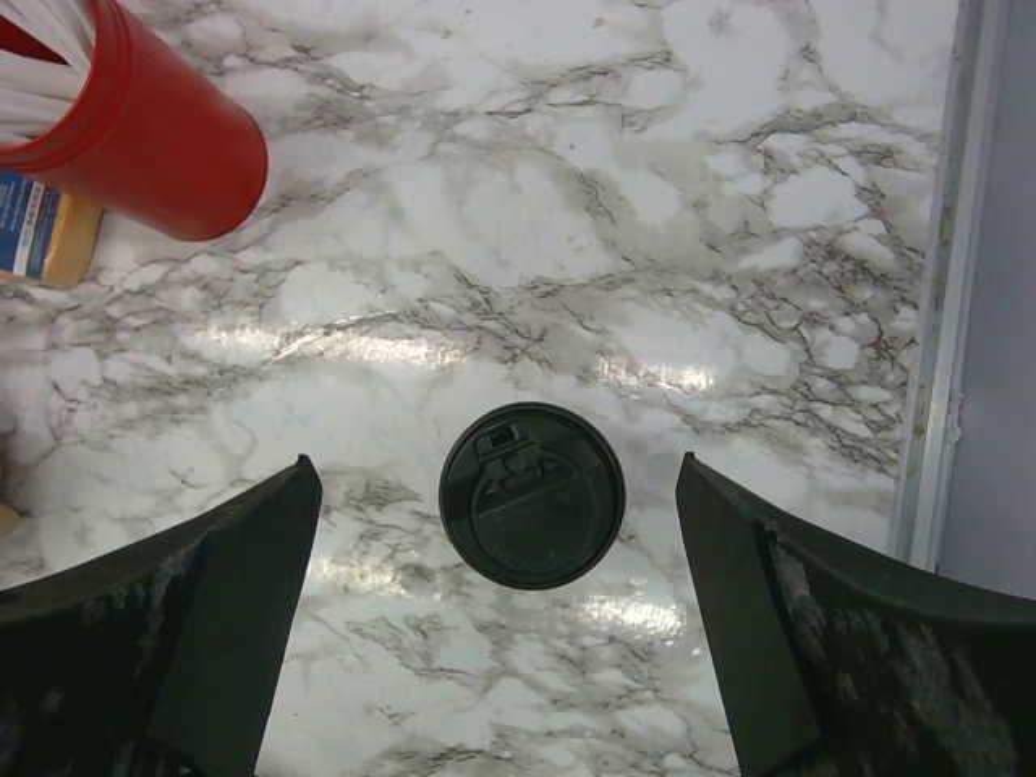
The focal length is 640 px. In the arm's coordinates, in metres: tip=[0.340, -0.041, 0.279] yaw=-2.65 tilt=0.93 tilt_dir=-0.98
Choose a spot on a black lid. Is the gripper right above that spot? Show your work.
Black lid: pixel (530, 486)
Going straight down, the gripper lands at: (552, 451)
Error right in the image ≈ -0.011 m
Error up in the image ≈ -0.017 m
Image right, in the arm's axes = (cos(yaw), sin(yaw)) = (cos(-2.65), sin(-2.65)) = (-0.882, -0.472)
Image up, in the arm's axes = (-sin(yaw), cos(yaw)) = (0.472, -0.882)
Move = error right × image right + error up × image up = -0.011 × (-0.882, -0.472) + (-0.017) × (0.472, -0.882) = (0.002, 0.020) m
New position = tip + move = (0.340, -0.041) + (0.002, 0.020) = (0.342, -0.021) m
Length of the move = √(0.002² + 0.020²) = 0.02010 m
Lined up (within 0.02 m)? 0.02010 ≥ 0.02, so no
